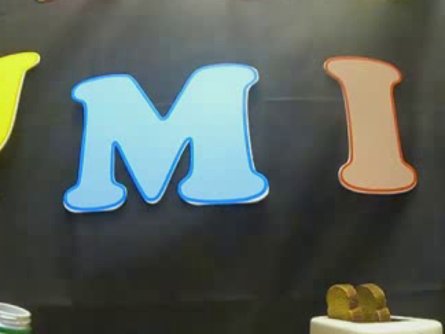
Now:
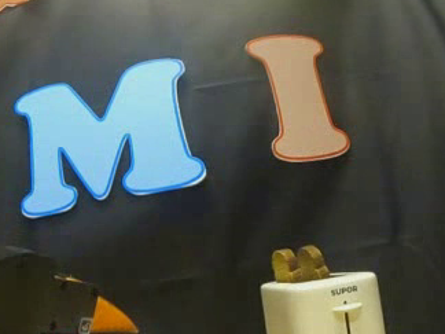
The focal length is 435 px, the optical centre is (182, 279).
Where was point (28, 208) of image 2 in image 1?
[71, 201]
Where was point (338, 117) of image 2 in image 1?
[408, 151]
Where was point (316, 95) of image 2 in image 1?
[389, 125]
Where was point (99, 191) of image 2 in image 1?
[151, 194]
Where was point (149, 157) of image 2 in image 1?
[209, 165]
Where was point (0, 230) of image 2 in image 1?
[38, 220]
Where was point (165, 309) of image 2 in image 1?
[202, 329]
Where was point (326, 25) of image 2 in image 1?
[406, 53]
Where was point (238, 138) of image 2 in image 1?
[304, 158]
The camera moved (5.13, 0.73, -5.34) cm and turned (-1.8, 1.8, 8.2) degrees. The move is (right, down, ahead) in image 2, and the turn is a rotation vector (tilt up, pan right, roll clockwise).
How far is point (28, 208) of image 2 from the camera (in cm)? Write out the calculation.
Match in image 1: (71, 201)
Lens distortion: too large to triangulate
Depth ≈ 75.7 cm
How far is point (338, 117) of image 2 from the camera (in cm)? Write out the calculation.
Match in image 1: (408, 151)
Lens distortion: too large to triangulate
Depth ≈ 75.2 cm
